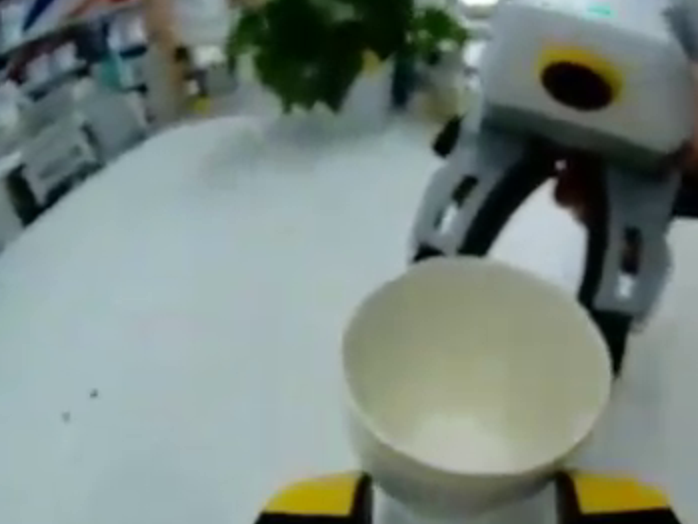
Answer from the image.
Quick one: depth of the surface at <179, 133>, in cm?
Approximately 98.2 cm

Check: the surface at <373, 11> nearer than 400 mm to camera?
No

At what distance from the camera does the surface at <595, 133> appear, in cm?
Approximately 12.3 cm

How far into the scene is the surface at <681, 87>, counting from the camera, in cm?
Approximately 8.7 cm

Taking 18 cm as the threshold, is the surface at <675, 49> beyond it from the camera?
No

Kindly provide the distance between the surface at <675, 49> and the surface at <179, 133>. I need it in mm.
Approximately 1075 mm

